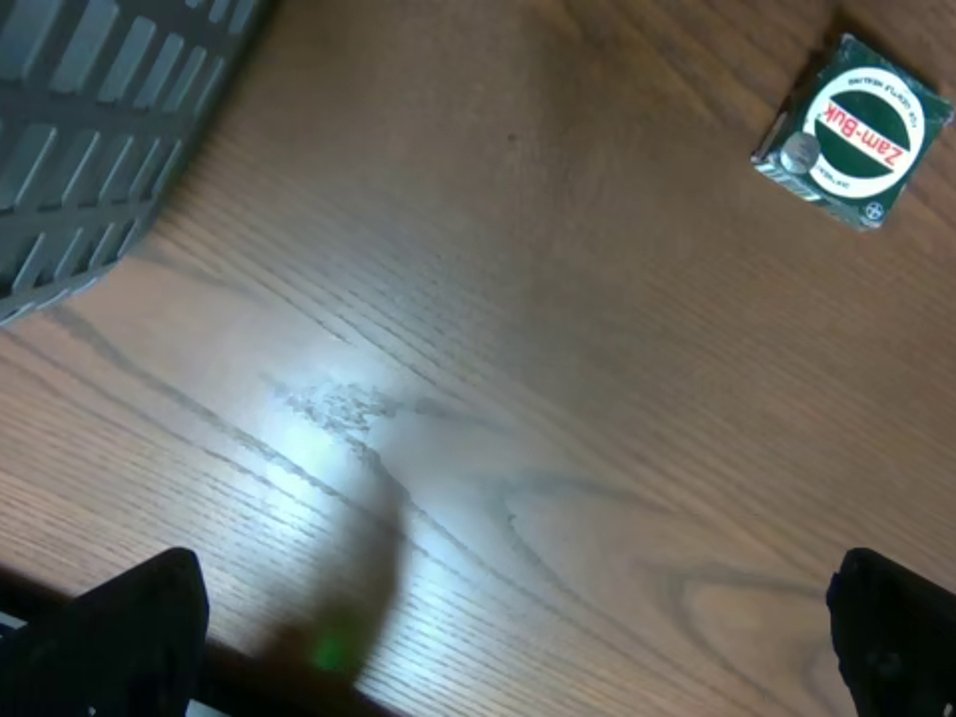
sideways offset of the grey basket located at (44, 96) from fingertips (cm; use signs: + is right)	-11.6
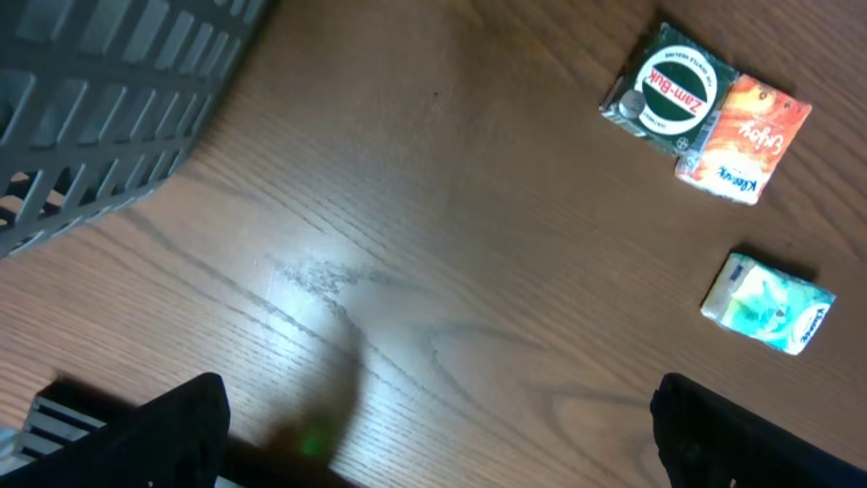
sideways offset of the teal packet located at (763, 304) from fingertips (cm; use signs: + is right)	23.8
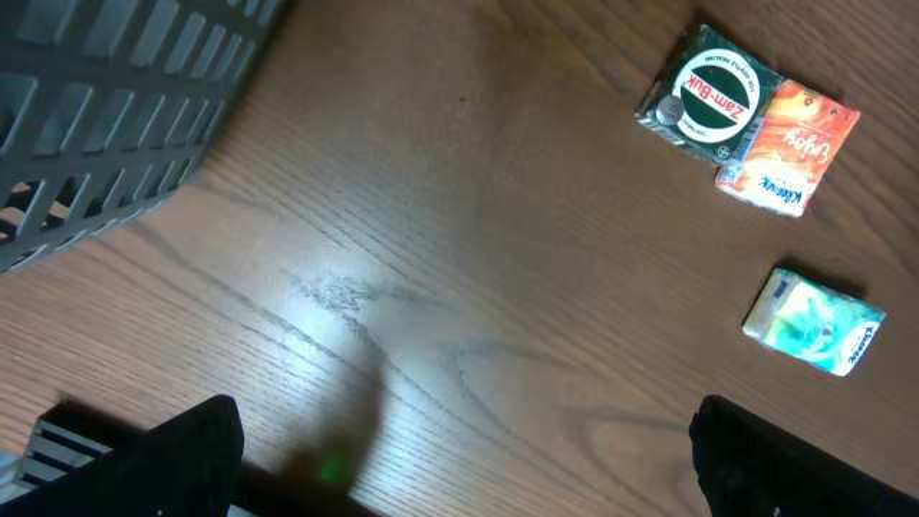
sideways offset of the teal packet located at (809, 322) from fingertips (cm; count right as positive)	23.8
